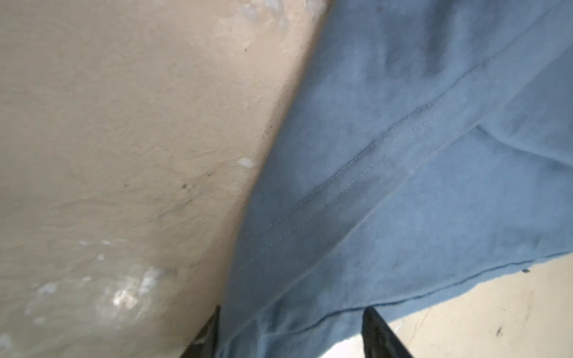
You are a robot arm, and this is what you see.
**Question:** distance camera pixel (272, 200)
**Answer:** Somewhere near 3.7 in.

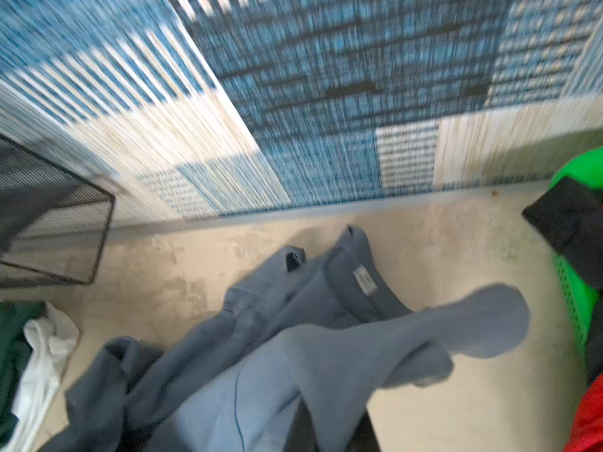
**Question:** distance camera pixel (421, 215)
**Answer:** Somewhere near 14.4 in.

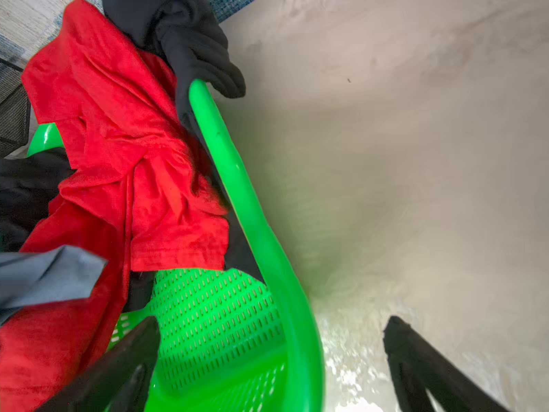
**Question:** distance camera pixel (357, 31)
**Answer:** Somewhere near 8.8 in.

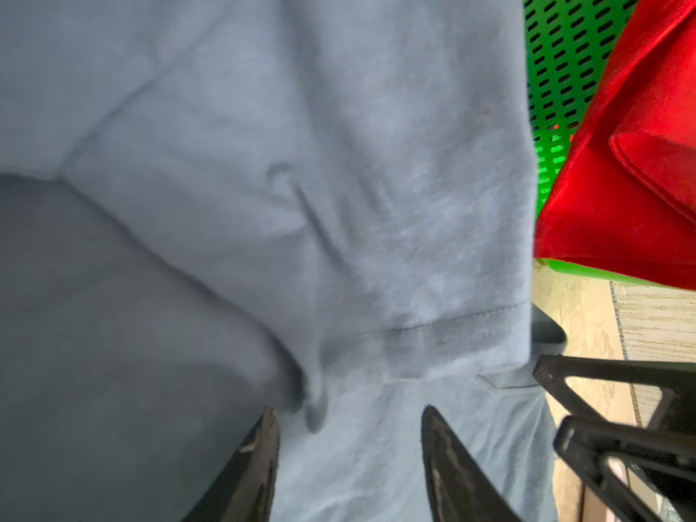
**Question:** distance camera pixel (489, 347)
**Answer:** Somewhere near 3.9 in.

